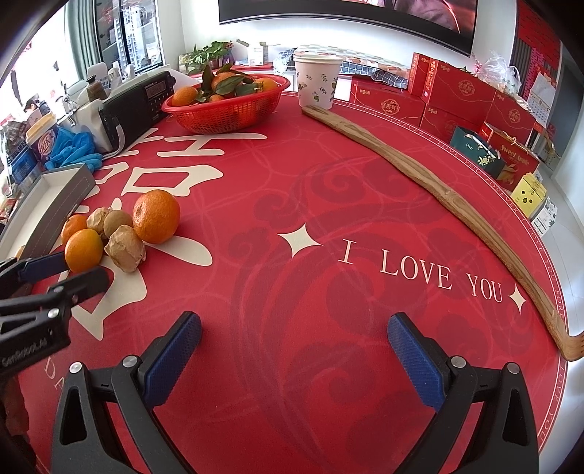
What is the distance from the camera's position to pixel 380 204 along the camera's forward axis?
6.58 inches

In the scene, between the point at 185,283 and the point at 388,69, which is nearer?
the point at 185,283

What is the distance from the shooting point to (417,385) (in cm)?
6.9

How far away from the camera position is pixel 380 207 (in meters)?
0.165

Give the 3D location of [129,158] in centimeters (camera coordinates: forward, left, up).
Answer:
(22.7, 22.2, 12.4)

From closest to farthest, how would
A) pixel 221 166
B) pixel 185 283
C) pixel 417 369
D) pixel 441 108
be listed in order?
pixel 417 369 < pixel 185 283 < pixel 221 166 < pixel 441 108

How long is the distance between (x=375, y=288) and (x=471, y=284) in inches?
3.18

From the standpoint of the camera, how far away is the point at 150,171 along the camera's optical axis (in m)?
0.200

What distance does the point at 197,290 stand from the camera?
124mm

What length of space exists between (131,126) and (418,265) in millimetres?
397

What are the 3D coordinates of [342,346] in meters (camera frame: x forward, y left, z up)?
(0.107, -0.025, -0.050)

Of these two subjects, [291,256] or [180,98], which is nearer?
[291,256]

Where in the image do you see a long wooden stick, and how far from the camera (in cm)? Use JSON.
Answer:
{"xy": [438, 197], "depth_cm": 17.0}

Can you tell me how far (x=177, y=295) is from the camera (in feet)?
0.397

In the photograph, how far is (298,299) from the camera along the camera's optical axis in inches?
4.80

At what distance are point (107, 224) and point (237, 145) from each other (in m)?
0.155

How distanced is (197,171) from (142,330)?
15.1 centimetres

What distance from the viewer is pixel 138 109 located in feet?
0.774
